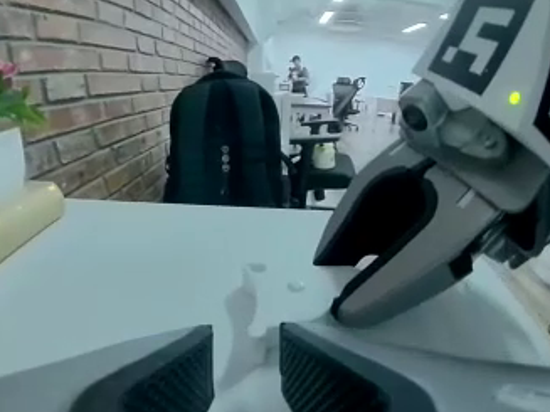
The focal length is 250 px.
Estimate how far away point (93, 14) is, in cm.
44.4
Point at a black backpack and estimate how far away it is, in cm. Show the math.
Pixel: (222, 120)
Edges: (170, 131), (279, 136)
Size in pixels = √((279 − 170)² + (136 − 131)²) = 109 px
Actual size ≈ 30.1 cm
Depth = focal length × actual size ÷ size in pixels = 250 × 30.1 ÷ 109 = 69.0 cm
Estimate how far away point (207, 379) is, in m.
0.091
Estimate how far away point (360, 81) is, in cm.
361.1
